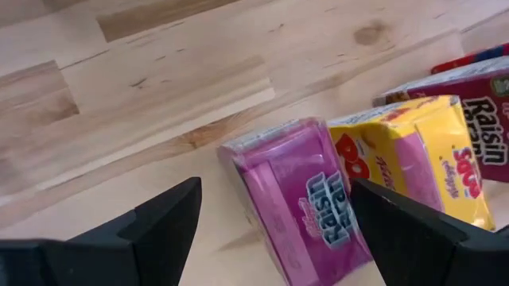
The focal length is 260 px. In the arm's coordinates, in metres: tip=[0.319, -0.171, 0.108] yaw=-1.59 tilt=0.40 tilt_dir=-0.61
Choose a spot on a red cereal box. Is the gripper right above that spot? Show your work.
Red cereal box: pixel (475, 82)
Going straight down, the gripper lands at: (279, 190)
Offset right in the image ~ 0.132 m
Offset up in the image ~ 0.057 m
Image right, in the arm's axes = (cos(yaw), sin(yaw)) = (cos(-1.59), sin(-1.59)) = (-0.019, -1.000)
Image up, in the arm's axes = (-sin(yaw), cos(yaw)) = (1.000, -0.019)
Move = offset right * image right + offset up * image up = 0.132 * (-0.019, -1.000) + 0.057 * (1.000, -0.019) = (0.054, -0.133) m
Target = tip + move = (0.319, -0.171) + (0.054, -0.133) = (0.373, -0.304) m
Length of the move = sqrt(0.054**2 + (-0.133)**2) = 0.144 m
Lined up (within 0.02 m)? 0.144 >= 0.02, so no
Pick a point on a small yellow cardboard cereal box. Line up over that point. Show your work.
Small yellow cardboard cereal box: pixel (402, 141)
Going straight down, the gripper lands at: (279, 190)
Offset right in the image ~ 0.057 m
Offset up in the image ~ 0.021 m
Image right, in the arm's axes = (cos(yaw), sin(yaw)) = (cos(-1.59), sin(-1.59)) = (-0.019, -1.000)
Image up, in the arm's axes = (-sin(yaw), cos(yaw)) = (1.000, -0.019)
Move = offset right * image right + offset up * image up = 0.057 * (-0.019, -1.000) + 0.021 * (1.000, -0.019) = (0.020, -0.057) m
Target = tip + move = (0.319, -0.171) + (0.020, -0.057) = (0.339, -0.228) m
Length of the move = sqrt(0.020**2 + (-0.057)**2) = 0.060 m
Lined up before the move (within 0.02 m)? 0.060 >= 0.02, so no
